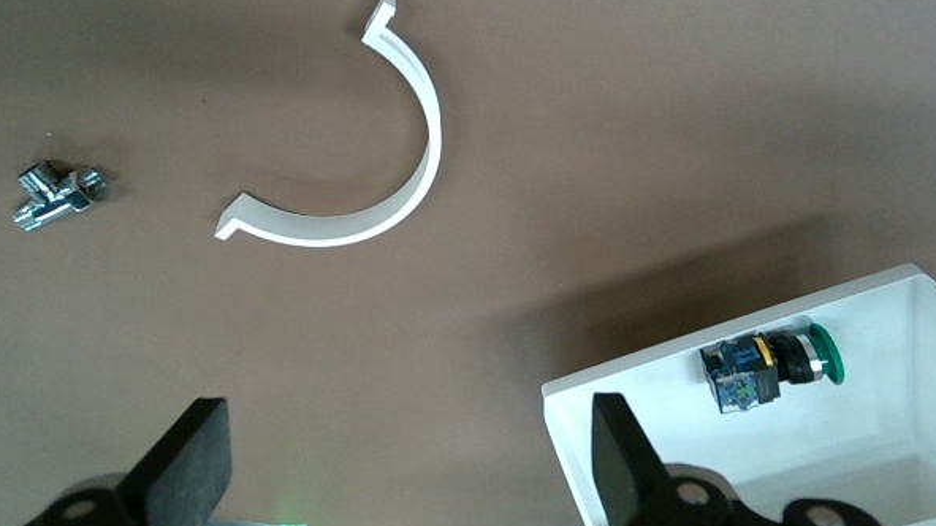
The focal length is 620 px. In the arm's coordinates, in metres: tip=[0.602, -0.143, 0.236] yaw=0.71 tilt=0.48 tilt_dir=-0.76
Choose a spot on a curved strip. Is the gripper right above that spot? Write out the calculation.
Curved strip: pixel (249, 216)
Spot straight below the gripper: (412, 79)
Offset right in the image ≈ -0.113 m
Offset up in the image ≈ -0.097 m
Image right, in the arm's axes = (cos(yaw), sin(yaw)) = (cos(0.71), sin(0.71)) = (0.758, 0.652)
Image up, in the arm's axes = (-sin(yaw), cos(yaw)) = (-0.652, 0.758)
Move = offset right × image right + offset up × image up = -0.113 × (0.758, 0.652) + (-0.097) × (-0.652, 0.758) = (-0.022, -0.147) m
New position = tip + move = (0.602, -0.143) + (-0.022, -0.147) = (0.580, -0.290) m
Length of the move = √((-0.022)² + (-0.147)²) = 0.149 m
Lined up (within 0.02 m)? 0.149 ≥ 0.02, so no
